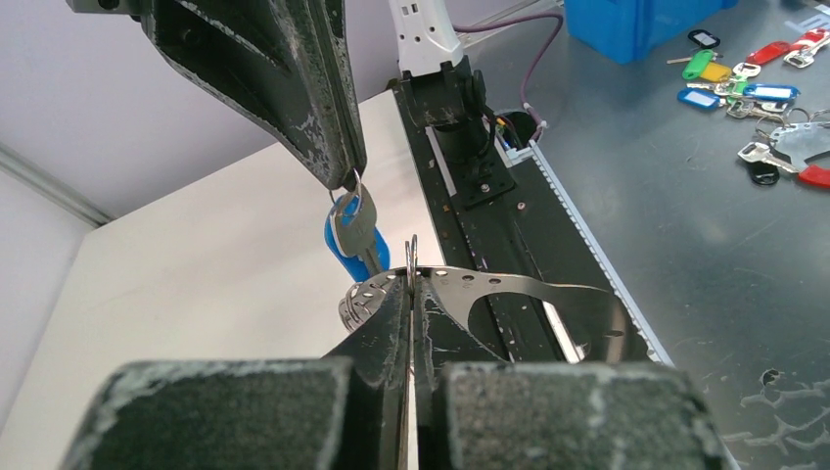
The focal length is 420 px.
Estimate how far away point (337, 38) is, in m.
0.123
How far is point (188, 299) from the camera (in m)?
0.635
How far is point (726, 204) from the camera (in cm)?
41.7
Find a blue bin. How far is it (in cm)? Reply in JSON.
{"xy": [623, 26], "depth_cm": 53.4}
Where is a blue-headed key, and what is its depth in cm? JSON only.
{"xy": [355, 242], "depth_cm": 14.7}
